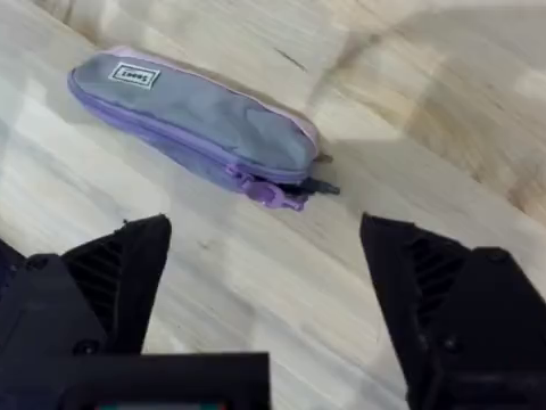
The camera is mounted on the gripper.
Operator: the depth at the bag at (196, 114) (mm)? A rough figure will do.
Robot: 330 mm or so.
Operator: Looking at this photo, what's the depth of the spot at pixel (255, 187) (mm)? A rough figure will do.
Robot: Depth: 319 mm.
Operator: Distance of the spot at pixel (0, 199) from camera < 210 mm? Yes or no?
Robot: No
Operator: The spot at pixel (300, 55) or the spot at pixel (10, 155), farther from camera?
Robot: Farther: the spot at pixel (10, 155)
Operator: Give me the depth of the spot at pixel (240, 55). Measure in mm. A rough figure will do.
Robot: 369 mm from the camera.
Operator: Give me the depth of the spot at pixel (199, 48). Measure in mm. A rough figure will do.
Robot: Close to 376 mm.
